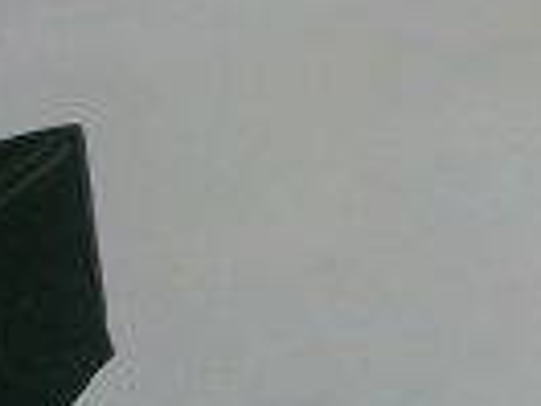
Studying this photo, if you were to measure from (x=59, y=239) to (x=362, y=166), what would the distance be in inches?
6.82

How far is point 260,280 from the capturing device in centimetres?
22.5

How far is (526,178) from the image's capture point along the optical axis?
9.66 inches

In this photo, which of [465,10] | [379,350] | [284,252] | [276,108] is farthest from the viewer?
[465,10]

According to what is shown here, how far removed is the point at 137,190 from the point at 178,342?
5.3cm

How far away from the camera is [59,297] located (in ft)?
0.284

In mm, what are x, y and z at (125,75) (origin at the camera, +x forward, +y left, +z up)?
(290, 44, 40)

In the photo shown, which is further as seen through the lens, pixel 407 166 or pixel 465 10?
pixel 465 10

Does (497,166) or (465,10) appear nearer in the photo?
(497,166)

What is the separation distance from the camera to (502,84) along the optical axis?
10.95 inches

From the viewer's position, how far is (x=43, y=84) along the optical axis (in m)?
0.290

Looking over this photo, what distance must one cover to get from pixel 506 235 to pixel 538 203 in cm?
1.7

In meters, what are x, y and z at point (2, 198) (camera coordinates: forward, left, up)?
(0.078, 0.021, 0.001)

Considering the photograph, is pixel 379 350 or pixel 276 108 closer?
pixel 379 350

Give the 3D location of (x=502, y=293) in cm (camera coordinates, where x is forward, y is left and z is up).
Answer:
(21.6, -5.7, -2.2)

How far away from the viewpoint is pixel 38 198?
82 mm

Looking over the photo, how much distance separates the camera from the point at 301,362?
8.10 inches

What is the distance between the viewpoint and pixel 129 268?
0.756ft

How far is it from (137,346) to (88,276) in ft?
0.411

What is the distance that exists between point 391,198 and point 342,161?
0.021 metres

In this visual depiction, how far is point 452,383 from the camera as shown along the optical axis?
0.198 m

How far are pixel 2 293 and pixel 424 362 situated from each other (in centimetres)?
13.9

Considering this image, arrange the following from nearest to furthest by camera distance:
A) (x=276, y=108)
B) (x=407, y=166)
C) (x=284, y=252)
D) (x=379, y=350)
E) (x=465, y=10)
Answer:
(x=379, y=350)
(x=284, y=252)
(x=407, y=166)
(x=276, y=108)
(x=465, y=10)
